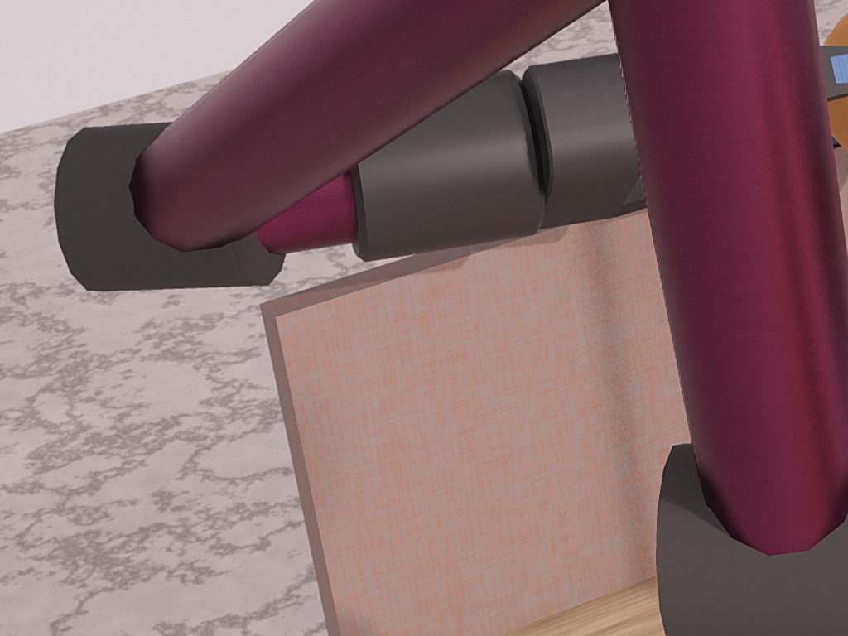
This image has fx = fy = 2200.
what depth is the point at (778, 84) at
about 56.0 centimetres
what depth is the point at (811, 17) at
about 56.6 centimetres
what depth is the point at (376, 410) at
about 96.7 centimetres
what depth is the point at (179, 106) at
about 494.1 centimetres
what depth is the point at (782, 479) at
about 62.7 centimetres
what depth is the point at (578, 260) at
about 98.7 centimetres
